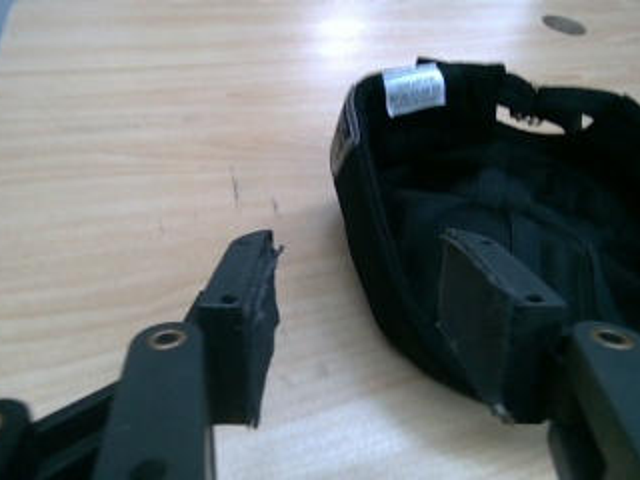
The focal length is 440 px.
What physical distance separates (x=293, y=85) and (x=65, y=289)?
8.69 inches

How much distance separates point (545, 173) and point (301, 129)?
0.520 feet

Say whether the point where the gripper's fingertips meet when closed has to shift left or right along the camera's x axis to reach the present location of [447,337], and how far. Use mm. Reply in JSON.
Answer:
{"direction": "right", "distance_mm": 23}

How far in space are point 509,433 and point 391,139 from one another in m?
0.147

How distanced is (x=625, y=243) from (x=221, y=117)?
0.861 feet

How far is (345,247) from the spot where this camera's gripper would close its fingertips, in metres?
0.124

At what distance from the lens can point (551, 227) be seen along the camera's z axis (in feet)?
0.724

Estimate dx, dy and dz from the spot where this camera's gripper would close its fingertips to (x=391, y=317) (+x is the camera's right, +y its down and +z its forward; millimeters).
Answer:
(21, 24, 66)

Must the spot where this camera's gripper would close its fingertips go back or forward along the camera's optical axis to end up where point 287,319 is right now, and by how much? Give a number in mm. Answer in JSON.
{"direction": "forward", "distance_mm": 91}

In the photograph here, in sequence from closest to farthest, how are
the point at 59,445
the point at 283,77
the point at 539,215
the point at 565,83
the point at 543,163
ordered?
1. the point at 59,445
2. the point at 539,215
3. the point at 543,163
4. the point at 283,77
5. the point at 565,83

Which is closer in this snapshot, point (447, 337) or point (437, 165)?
point (447, 337)

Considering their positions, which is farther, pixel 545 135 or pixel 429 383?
pixel 545 135

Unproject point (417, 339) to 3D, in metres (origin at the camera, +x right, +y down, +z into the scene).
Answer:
(0.038, 0.039, 0.171)

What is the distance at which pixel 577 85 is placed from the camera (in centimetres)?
39.3

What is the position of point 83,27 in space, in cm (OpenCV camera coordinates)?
(-19.8, -17.8, 35.8)

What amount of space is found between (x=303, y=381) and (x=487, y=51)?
374 millimetres

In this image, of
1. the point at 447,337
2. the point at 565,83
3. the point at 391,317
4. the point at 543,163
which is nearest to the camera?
the point at 447,337

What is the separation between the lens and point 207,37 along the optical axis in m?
0.371

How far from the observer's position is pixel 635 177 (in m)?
0.241

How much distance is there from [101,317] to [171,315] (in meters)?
0.031

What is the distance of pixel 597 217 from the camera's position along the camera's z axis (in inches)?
9.92

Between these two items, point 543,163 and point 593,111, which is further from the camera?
point 543,163

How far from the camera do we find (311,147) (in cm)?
29.0

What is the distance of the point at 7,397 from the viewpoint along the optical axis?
0.168 m

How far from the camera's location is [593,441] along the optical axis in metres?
0.062

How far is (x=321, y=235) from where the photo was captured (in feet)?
0.790

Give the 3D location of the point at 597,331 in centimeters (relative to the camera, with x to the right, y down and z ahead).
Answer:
(4.3, 1.4, 6.8)
